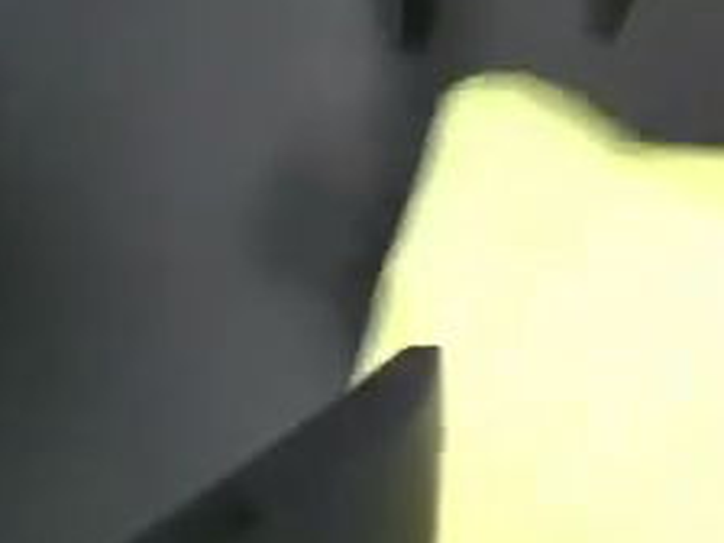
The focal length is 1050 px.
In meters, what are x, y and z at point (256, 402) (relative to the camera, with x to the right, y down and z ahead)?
(-0.023, 0.030, 0.253)

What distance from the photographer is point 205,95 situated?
12.80 inches

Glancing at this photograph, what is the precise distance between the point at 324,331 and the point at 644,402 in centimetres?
8.0

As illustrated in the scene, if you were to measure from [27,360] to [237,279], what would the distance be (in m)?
0.052

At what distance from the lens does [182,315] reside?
0.271 metres

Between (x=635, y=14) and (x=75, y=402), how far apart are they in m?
0.209

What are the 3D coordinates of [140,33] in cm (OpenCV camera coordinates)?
(-6.9, -7.6, 34.7)

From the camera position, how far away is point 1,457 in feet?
0.820

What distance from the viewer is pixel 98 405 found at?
0.256 meters

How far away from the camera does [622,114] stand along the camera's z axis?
0.307 metres

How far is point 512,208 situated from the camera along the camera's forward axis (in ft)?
0.893

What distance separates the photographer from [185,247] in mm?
287

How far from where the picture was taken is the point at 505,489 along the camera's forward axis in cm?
22.6

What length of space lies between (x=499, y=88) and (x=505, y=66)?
11 mm

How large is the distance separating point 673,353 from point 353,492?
18.4 cm

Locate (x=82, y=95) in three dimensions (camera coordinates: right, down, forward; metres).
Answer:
(-0.082, -0.053, 0.329)

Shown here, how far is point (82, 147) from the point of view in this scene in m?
0.314

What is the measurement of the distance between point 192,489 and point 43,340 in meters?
0.058
